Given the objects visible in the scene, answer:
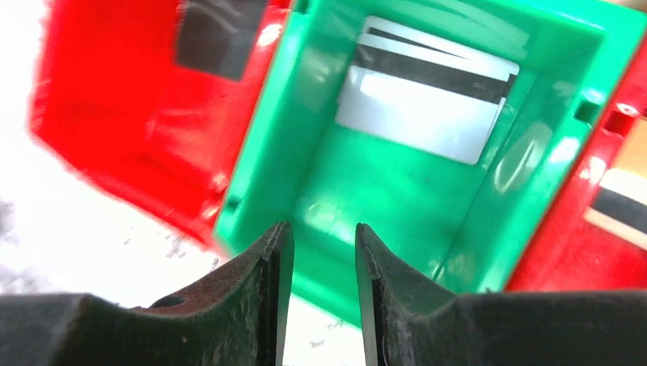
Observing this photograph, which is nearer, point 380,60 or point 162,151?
point 380,60

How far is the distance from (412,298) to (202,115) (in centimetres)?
21.7

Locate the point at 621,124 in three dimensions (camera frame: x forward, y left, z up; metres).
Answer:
(0.120, -0.101, 0.020)

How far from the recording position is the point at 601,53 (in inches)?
4.78

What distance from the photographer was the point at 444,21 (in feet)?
0.594

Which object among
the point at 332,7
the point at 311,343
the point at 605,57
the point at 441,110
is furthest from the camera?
the point at 311,343

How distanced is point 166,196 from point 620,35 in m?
0.232

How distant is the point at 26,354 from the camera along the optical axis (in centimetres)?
3.1

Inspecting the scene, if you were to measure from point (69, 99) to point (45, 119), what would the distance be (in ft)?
0.052

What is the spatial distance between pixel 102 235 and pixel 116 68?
14.1 cm

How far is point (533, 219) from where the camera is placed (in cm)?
13.3

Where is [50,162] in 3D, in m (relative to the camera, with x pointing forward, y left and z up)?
(0.297, 0.218, 0.017)

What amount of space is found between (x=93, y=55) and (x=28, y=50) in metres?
0.135

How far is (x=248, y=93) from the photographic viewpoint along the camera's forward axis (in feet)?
0.528

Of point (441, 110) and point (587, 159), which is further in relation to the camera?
point (441, 110)

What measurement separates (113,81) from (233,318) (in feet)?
0.680

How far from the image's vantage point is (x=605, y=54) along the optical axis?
12.1 centimetres

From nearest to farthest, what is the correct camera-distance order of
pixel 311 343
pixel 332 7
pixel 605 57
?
pixel 605 57 < pixel 332 7 < pixel 311 343

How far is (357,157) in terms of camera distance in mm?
226

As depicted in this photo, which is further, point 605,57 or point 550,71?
point 550,71

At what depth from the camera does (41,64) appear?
0.619 feet

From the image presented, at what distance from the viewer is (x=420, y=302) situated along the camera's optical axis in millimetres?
70

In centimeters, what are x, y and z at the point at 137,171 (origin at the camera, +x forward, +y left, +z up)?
(24.4, 12.2, 0.7)
